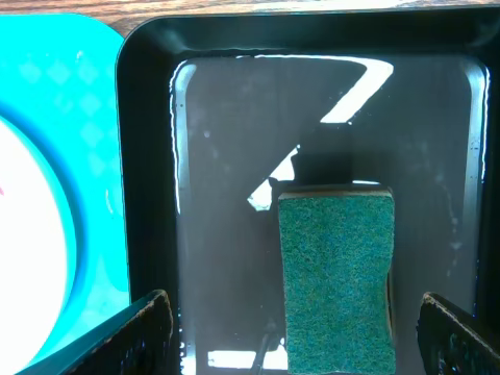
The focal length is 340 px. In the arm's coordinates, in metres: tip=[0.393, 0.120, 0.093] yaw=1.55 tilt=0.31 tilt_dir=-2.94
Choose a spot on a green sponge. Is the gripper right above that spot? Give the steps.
Green sponge: at (335, 223)
Going straight down, the gripper lands at: (302, 241)
Gap right in the image ≈ 0.016 m
Gap up in the image ≈ 0.009 m
Image right, in the arm's axes = (cos(yaw), sin(yaw)) = (cos(1.55), sin(1.55)) = (0.021, 1.000)
Image up, in the arm's axes = (-sin(yaw), cos(yaw)) = (-1.000, 0.021)
Move = gap right × image right + gap up × image up = 0.016 × (0.021, 1.000) + 0.009 × (-1.000, 0.021) = (-0.009, 0.016) m
New position = tip + move = (0.393, 0.120) + (-0.009, 0.016) = (0.384, 0.136) m
Length of the move = √((-0.009)² + 0.016²) = 0.018 m
Lined up (within 0.02 m)? 0.018 < 0.02, so yes
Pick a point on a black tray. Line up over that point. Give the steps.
Black tray: at (491, 38)
Going straight down, the gripper lands at: (302, 241)
Gap right in the image ≈ 0.085 m
Gap up in the image ≈ 0.095 m
Image right, in the arm's axes = (cos(yaw), sin(yaw)) = (cos(1.55), sin(1.55)) = (0.021, 1.000)
Image up, in the arm's axes = (-sin(yaw), cos(yaw)) = (-1.000, 0.021)
Move = gap right × image right + gap up × image up = 0.085 × (0.021, 1.000) + 0.095 × (-1.000, 0.021) = (-0.093, 0.087) m
New position = tip + move = (0.393, 0.120) + (-0.093, 0.087) = (0.300, 0.207) m
Length of the move = √((-0.093)² + 0.087²) = 0.127 m
Lined up already (within 0.02 m)? 0.127 ≥ 0.02, so no
